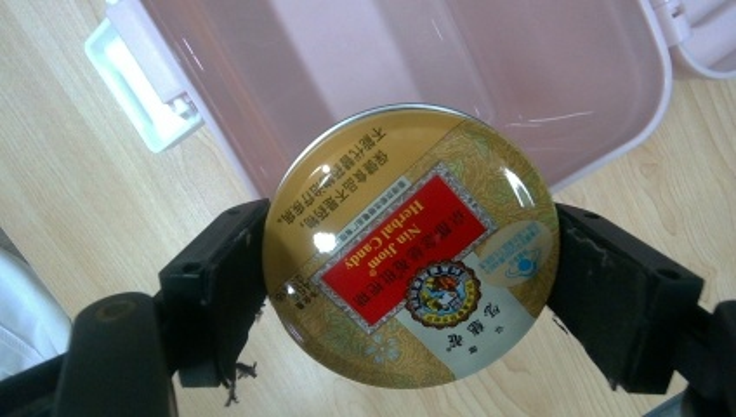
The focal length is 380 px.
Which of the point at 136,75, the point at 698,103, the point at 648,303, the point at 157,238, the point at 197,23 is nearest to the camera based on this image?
the point at 648,303

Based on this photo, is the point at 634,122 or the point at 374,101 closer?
the point at 634,122

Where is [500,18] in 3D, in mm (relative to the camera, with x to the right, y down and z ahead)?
(75, -107, 211)

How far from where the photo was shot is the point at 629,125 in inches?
5.83

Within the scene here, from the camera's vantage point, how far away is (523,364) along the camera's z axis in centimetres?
29.4

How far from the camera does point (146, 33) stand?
0.12 m

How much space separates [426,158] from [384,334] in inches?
1.58

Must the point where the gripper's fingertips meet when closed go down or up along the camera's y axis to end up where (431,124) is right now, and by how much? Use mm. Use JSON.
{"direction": "up", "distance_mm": 24}

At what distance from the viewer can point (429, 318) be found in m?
0.09

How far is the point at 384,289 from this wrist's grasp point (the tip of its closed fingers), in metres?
0.03

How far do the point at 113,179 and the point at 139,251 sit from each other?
0.05m

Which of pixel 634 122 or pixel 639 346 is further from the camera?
pixel 634 122

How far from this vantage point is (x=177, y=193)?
245 millimetres

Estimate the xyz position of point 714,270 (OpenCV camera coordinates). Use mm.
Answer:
(282, 50, 305)

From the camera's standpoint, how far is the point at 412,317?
8.4cm

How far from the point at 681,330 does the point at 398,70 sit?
21.9 cm

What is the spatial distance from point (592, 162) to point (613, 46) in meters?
0.05

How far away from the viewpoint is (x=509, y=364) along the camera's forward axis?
292mm

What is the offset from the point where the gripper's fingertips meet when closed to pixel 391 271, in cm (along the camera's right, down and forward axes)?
(-0.4, 0.7, -3.0)

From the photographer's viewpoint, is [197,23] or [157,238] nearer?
[197,23]

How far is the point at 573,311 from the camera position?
8.4cm

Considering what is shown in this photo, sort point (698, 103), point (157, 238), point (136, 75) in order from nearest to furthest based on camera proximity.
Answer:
point (136, 75) < point (157, 238) < point (698, 103)

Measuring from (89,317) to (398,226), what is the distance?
5.7cm

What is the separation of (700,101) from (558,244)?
302 millimetres

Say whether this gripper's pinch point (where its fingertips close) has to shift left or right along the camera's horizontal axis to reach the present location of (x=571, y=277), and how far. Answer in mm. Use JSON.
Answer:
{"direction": "right", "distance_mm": 37}

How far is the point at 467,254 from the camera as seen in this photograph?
8.2cm

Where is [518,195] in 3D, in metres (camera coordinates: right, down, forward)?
(0.032, -0.003, 0.081)
